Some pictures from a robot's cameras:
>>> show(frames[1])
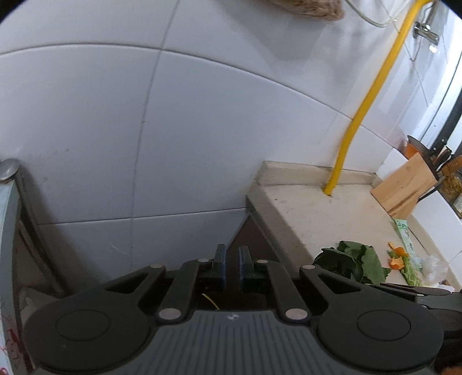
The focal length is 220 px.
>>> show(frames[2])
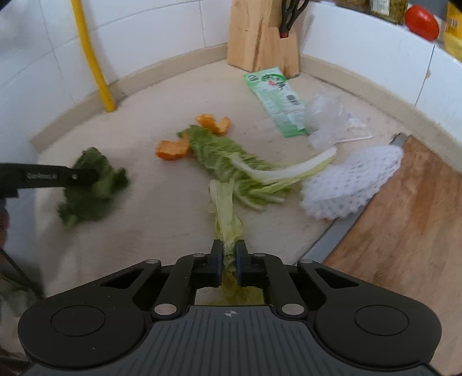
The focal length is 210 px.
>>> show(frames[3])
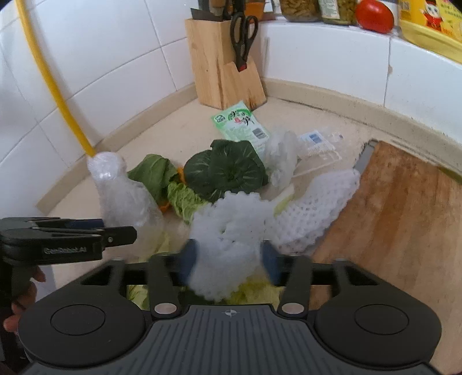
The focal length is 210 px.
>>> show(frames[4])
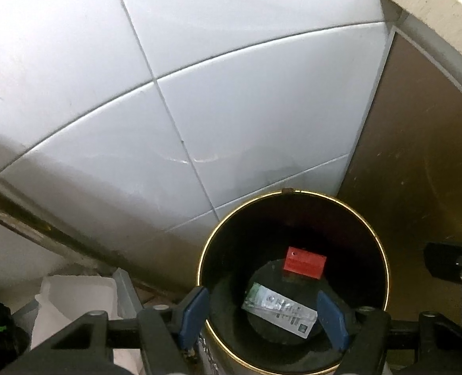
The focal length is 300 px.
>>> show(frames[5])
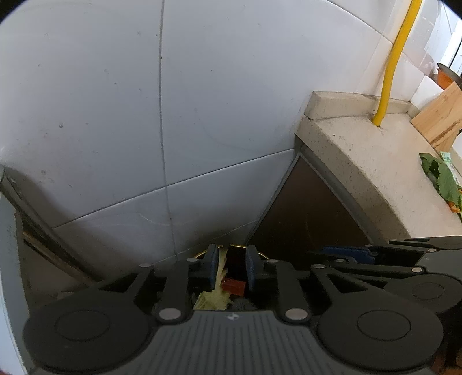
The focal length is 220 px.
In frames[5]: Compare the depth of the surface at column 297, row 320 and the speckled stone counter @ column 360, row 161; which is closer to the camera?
The surface at column 297, row 320

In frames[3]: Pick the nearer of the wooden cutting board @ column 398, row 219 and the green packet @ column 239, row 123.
The wooden cutting board

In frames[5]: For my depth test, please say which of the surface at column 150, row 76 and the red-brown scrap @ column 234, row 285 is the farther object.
The red-brown scrap @ column 234, row 285

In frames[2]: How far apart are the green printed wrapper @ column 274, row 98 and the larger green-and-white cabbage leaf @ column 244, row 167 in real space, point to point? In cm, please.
17.4 cm

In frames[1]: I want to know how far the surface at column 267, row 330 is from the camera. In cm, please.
5.2 cm

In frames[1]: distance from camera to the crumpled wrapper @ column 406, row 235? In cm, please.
45.7 cm

